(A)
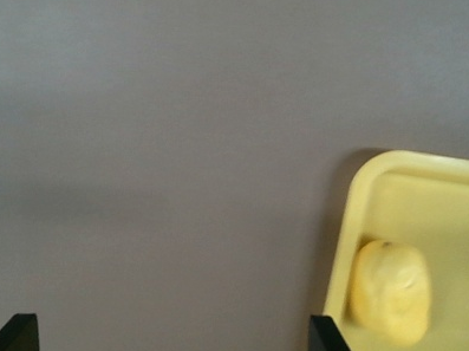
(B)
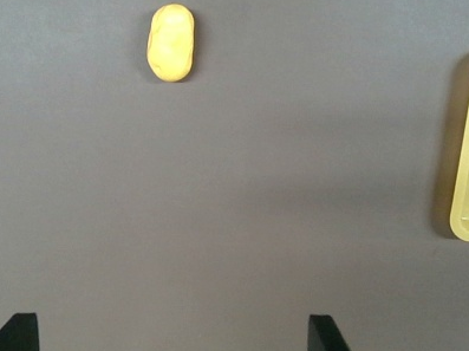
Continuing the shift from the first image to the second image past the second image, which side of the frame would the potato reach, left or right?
Left
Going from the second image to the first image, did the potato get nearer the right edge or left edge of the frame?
Right edge
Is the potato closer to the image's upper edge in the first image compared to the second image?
No
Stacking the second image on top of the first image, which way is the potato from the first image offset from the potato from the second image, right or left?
Right
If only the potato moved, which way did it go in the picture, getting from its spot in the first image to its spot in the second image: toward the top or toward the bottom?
Toward the top
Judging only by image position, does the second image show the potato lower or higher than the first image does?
Higher
